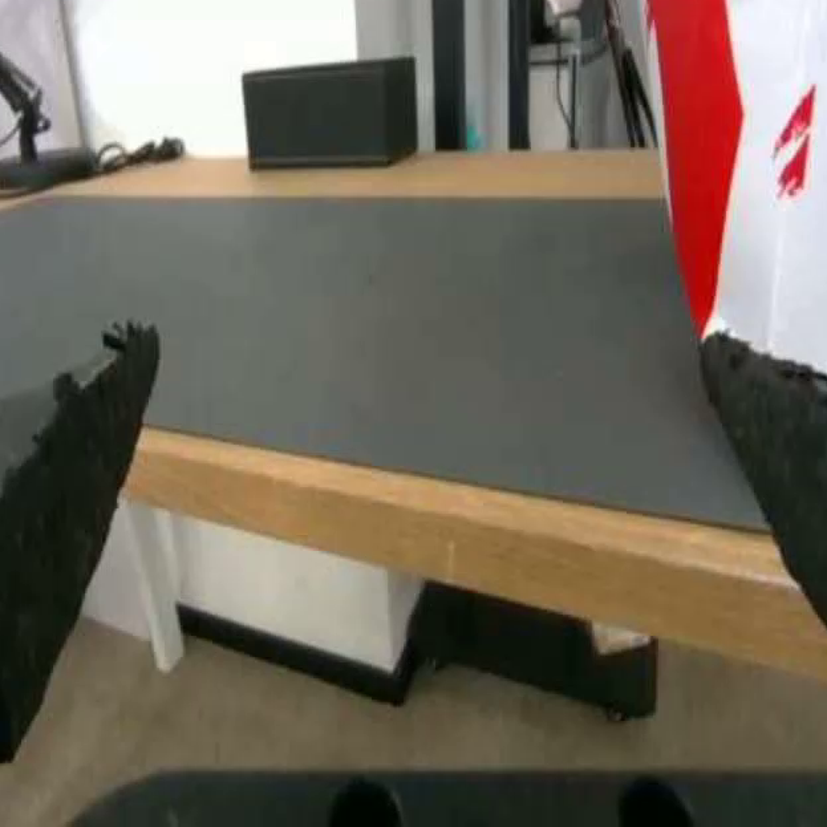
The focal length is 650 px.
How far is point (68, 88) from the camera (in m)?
1.123
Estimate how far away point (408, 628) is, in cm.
125.7
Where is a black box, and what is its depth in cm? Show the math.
Position in the image: (325, 114)
Endpoints: (247, 123), (416, 109)
Size in pixels = √((416 - 247)² + (123 - 109)²) = 170 px
Actual size ≈ 22.5 cm
Depth = focal length × actual size / size in pixels = 650 × 22.5 / 170 = 86.0 cm
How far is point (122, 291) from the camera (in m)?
0.479
